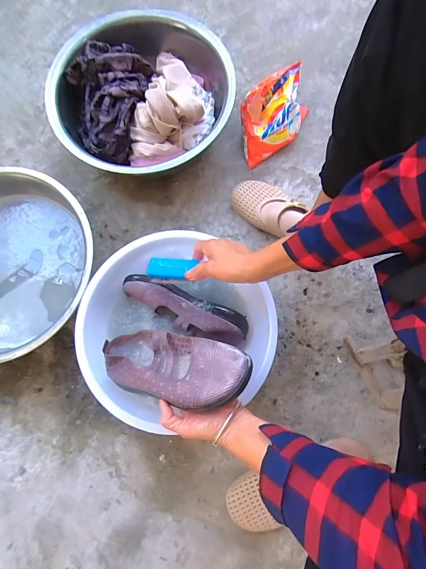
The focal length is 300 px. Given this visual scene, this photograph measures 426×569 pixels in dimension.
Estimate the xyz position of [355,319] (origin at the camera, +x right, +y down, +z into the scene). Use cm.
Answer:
(29.2, 7.2, 62.2)

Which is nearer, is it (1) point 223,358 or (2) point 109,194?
(1) point 223,358

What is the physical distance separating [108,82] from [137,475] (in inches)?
31.28

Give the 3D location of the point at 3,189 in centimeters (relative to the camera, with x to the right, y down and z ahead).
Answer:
(-46.9, -21.2, 67.8)

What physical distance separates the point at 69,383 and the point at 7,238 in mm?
336

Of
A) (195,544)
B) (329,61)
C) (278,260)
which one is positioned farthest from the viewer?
(329,61)

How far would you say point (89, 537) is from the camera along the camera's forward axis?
53.1 cm

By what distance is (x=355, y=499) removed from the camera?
0.847 ft

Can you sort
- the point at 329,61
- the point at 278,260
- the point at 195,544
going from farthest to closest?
the point at 329,61
the point at 195,544
the point at 278,260

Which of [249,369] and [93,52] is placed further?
[93,52]

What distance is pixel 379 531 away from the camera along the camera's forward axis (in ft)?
0.75

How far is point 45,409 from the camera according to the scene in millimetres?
609

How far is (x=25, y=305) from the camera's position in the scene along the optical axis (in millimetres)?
609

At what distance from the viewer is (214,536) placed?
536 mm

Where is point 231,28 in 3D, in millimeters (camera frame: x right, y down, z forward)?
(53, -731, 866)

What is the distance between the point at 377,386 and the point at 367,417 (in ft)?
0.21

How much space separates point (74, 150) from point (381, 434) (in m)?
0.81

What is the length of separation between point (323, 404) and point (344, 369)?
0.264 feet

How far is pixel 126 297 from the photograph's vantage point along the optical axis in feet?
1.97

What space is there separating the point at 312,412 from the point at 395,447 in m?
0.16

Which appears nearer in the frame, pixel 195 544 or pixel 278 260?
pixel 278 260

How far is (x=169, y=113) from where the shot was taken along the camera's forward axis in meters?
0.60

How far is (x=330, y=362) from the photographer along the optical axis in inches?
23.62
